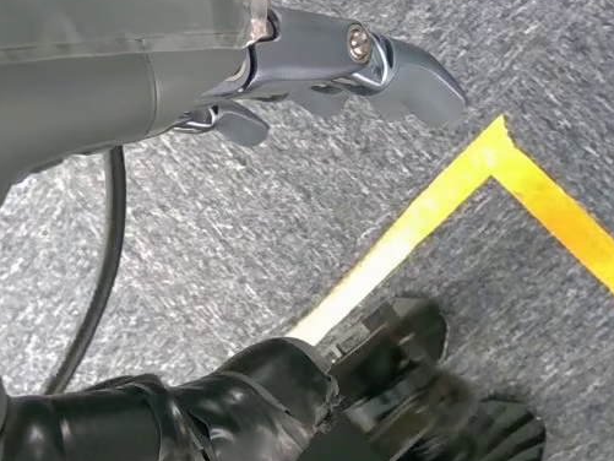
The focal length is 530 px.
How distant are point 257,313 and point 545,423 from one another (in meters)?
0.178

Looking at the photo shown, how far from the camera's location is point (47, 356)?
37.2 cm

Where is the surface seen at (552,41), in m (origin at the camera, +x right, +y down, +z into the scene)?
(0.130, -0.101, 0.276)

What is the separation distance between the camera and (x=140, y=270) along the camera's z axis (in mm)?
349

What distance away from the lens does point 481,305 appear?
0.295 metres

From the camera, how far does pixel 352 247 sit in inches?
12.29

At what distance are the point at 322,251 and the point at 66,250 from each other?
17.8 cm

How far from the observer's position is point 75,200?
35.8cm

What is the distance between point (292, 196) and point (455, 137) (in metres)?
0.100

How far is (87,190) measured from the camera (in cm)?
35.4

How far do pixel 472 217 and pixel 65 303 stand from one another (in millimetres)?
274

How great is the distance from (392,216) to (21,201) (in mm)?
254

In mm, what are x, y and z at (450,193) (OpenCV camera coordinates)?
(81, -21, 295)

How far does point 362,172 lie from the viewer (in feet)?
1.010

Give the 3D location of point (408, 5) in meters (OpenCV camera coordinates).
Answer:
(0.057, -0.126, 0.295)

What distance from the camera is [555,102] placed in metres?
0.277

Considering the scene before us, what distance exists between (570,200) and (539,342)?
0.080 metres

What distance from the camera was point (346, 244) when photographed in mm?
313
